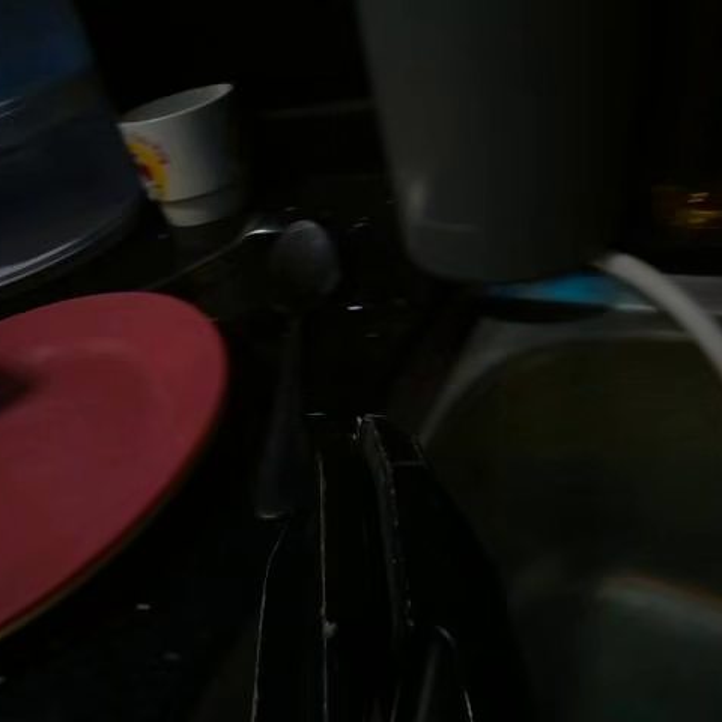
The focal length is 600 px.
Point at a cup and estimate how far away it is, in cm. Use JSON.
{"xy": [179, 136], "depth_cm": 40.0}
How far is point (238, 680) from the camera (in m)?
0.162
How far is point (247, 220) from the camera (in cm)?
42.3
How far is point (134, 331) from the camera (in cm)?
29.5
